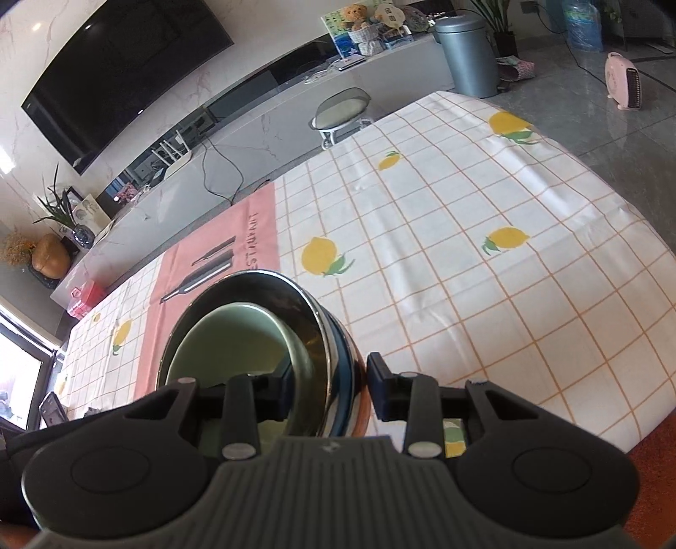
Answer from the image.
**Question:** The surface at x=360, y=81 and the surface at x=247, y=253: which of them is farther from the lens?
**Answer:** The surface at x=360, y=81

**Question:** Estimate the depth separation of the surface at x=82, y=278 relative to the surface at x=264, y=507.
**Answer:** About 1656 mm

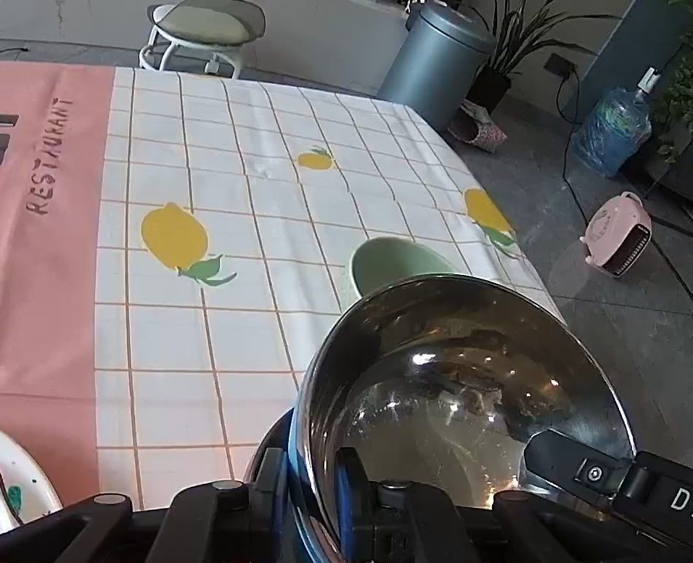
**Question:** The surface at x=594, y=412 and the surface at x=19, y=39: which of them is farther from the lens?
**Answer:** The surface at x=19, y=39

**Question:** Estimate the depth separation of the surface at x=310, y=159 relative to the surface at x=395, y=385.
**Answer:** About 297 mm

